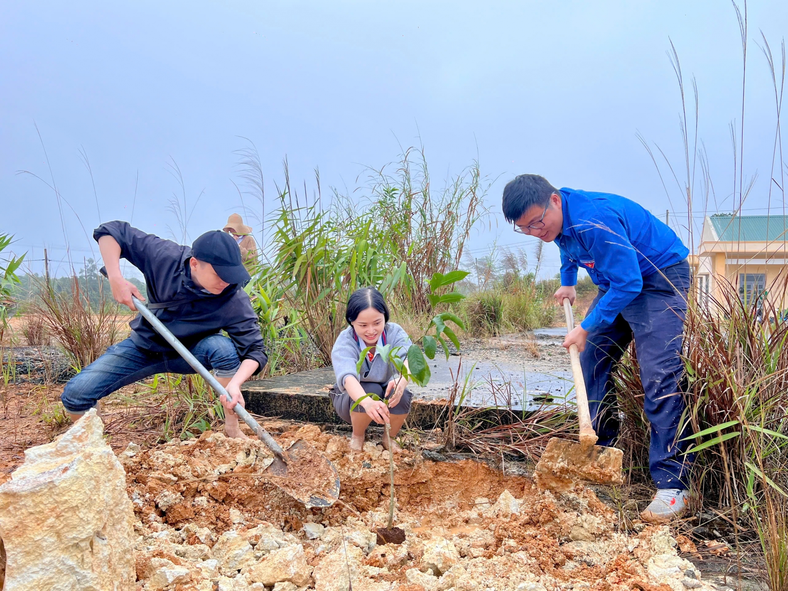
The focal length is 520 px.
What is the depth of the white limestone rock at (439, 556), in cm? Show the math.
Edge pixels: (421, 557), (459, 557)
True span ≈ 11.1 cm
Apparent span = 459 − 421 = 38 px
Distance from the camera = focal length × true span ÷ apparent span = 520 × 11.1 ÷ 38 = 151.9 cm
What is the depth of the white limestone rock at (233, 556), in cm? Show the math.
Edge pixels: (224, 533), (246, 567)
True span ≈ 12.2 cm
Apparent span = √((246 − 224)² + (567 − 533)²) = 40 px
Distance from the camera = focal length × true span ÷ apparent span = 520 × 12.2 ÷ 40 = 158.6 cm
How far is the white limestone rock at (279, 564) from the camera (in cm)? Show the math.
Edge pixels: (247, 571), (311, 571)
True span ≈ 17.7 cm
Apparent span = 311 − 247 = 64 px
Distance from the camera = focal length × true span ÷ apparent span = 520 × 17.7 ÷ 64 = 143.8 cm
